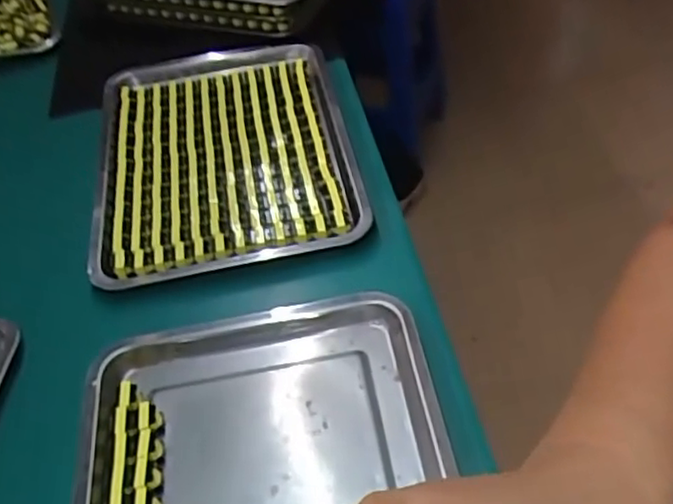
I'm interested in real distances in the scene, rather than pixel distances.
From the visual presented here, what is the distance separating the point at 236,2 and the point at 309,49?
5.86 inches

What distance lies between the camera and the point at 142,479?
1.728 feet

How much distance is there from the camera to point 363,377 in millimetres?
597

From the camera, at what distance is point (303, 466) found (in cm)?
53.9

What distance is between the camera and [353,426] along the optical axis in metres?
0.562

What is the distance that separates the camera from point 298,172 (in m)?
0.758

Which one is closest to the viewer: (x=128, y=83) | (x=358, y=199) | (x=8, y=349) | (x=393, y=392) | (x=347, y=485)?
(x=347, y=485)

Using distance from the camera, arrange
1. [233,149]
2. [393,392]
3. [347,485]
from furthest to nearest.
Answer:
[233,149] > [393,392] > [347,485]

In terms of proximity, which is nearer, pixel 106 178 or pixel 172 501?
pixel 172 501

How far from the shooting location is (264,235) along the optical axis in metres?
0.700

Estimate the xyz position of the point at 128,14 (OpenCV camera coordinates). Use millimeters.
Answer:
(-337, -384, 1094)

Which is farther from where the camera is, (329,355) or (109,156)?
(109,156)

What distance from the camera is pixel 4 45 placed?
3.472 ft

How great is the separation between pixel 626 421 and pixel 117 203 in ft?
2.144

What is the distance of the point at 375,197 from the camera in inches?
30.72

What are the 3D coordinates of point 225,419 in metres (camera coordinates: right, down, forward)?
(-0.096, 0.145, 0.584)

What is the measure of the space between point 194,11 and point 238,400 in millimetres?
688

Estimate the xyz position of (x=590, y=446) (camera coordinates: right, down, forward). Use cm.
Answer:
(8.1, 6.2, 21.5)

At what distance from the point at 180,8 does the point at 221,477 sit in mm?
762

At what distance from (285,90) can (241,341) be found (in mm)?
388

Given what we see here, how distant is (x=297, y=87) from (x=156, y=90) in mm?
190

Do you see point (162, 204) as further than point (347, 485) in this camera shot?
Yes

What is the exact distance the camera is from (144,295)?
0.696m
